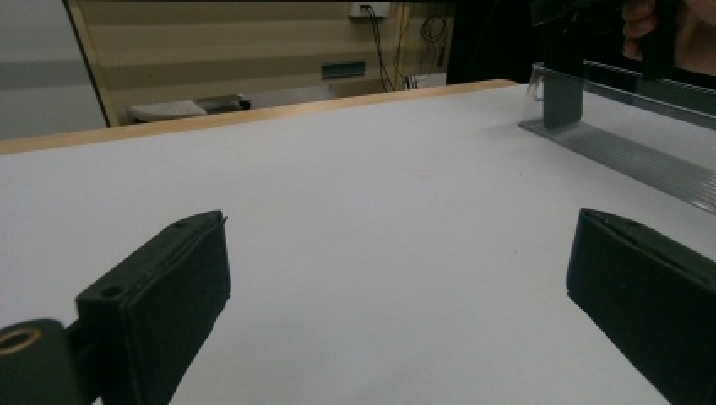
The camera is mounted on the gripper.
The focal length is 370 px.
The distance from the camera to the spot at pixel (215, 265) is 0.082 meters.
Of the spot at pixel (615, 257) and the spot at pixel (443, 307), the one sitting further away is the spot at pixel (443, 307).
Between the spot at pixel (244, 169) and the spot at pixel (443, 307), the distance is 0.214 meters.
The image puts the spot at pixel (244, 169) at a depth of 0.330 meters.
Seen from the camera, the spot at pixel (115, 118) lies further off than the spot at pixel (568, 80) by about 0.878 meters.
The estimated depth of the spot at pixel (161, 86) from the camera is 1.298 meters.
